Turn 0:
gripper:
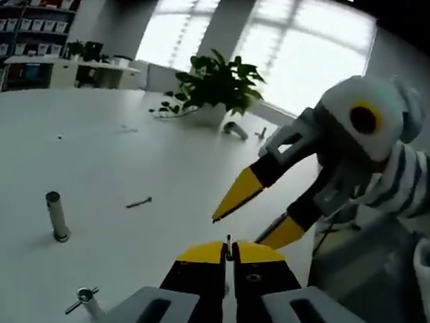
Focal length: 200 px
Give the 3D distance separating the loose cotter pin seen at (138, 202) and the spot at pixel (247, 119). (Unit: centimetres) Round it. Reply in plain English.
I'd say 134 centimeters.
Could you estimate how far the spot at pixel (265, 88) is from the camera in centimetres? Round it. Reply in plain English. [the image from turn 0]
Roughly 241 centimeters.
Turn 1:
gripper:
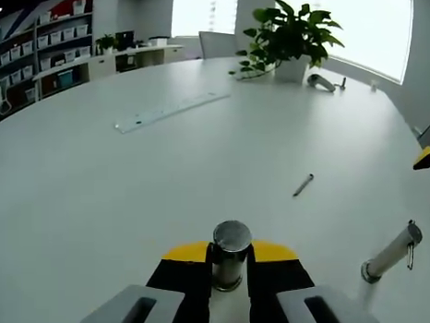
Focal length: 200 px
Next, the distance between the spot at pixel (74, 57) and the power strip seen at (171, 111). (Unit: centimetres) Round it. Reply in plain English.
The distance is about 482 centimeters.
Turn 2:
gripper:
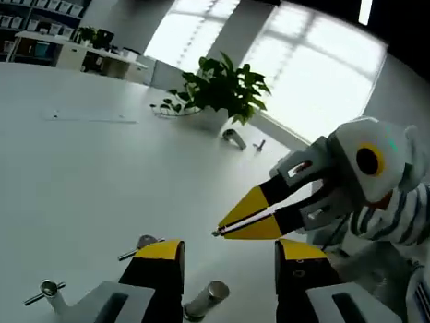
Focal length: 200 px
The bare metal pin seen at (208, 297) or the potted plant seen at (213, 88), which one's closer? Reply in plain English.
The bare metal pin, it seems.
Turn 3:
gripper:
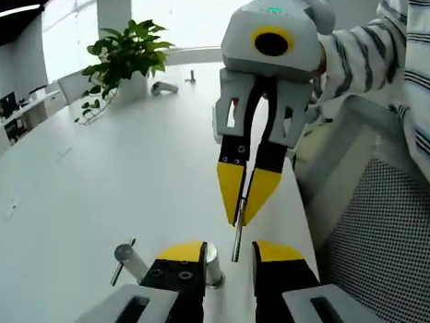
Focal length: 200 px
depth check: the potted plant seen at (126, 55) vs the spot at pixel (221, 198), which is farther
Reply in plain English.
It would be the potted plant seen at (126, 55).
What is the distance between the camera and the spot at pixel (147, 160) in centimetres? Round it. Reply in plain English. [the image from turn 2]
It's 41 centimeters away.
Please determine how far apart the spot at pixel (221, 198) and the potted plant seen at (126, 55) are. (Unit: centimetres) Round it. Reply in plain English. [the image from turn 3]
I get 71 centimeters.
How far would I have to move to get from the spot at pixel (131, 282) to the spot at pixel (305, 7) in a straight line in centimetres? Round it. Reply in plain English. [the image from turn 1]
Around 95 centimeters, point to point.
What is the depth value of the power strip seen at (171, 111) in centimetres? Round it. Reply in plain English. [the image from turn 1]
It's 38 centimeters away.
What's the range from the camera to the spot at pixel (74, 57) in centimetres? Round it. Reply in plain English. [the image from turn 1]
Estimated at 317 centimeters.
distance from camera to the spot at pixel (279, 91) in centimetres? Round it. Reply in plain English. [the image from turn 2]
Close to 236 centimeters.
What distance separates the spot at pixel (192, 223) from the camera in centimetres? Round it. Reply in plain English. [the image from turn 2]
30 centimeters.
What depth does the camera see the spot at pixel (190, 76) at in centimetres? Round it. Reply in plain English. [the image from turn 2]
The camera is 81 centimeters from the spot at pixel (190, 76).
